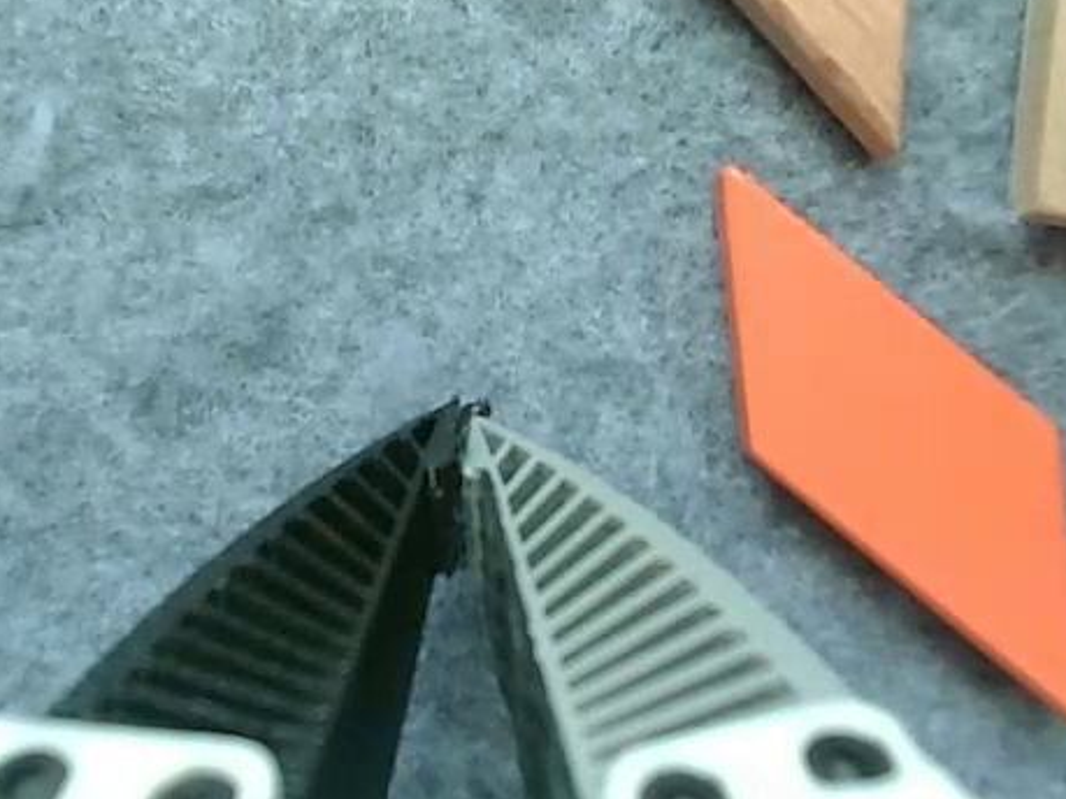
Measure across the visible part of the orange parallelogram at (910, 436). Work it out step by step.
True span: about 2.5 cm
Edge pixels: (836, 527), (974, 359)
Span in the image = sqrt((974 - 836)^2 + (527 - 359)^2) = 217 px
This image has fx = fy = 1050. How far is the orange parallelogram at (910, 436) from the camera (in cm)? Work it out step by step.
Depth = focal length * true span / span in the image = 1050 * 2.5 / 217 = 12.1 cm
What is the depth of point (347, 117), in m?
0.135
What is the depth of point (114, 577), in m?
0.133
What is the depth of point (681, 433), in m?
0.130
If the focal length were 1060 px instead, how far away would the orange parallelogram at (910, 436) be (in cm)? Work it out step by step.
Depth = focal length * true span / span in the image = 1060 * 2.5 / 217 = 12.2 cm
